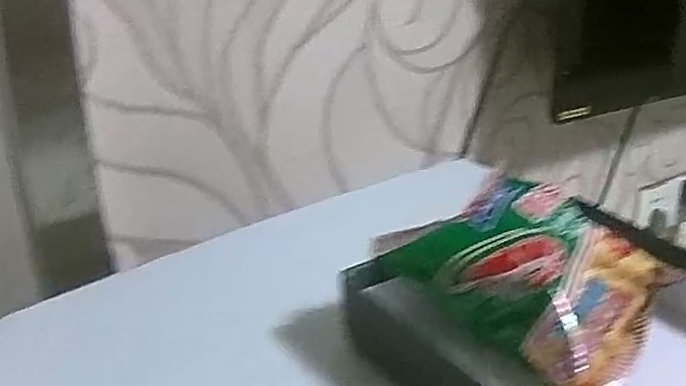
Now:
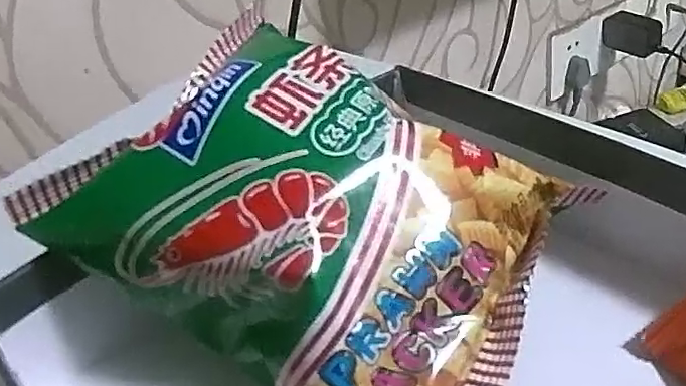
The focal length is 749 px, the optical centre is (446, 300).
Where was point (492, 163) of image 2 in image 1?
[627, 250]
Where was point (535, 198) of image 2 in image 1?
[652, 275]
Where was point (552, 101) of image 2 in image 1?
hidden
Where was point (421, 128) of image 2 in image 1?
[601, 228]
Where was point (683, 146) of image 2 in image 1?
out of view
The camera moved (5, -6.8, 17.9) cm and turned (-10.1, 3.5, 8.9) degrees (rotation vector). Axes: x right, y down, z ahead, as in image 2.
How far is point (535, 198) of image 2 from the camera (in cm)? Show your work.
Same point in image 1: (652, 275)
Lens distortion: small
With the camera's turn undone = (652, 275) rotated by (10.1, -3.5, -8.9) degrees = (591, 114)
Shift in y = 114 − 198 = -84 px
Pixels from centre = 114 − 300 = -186 px
Depth = (focal length × move down − pixels from centre × move ahead) / shift = (749 × (-6.8) − (-186) × 17.9) / (-84) = (-5093.2 − (-3329.4)) / (-84) = -1763.8 / (-84) = 21.0 cm
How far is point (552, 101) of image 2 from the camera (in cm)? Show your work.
Same point in image 1: hidden, so can't triangulate
Depth by eye ≈ 87.1 cm
